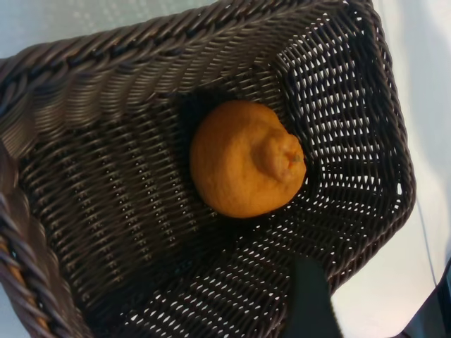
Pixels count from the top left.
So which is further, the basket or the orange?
the orange

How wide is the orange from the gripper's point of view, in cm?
about 5.7 cm

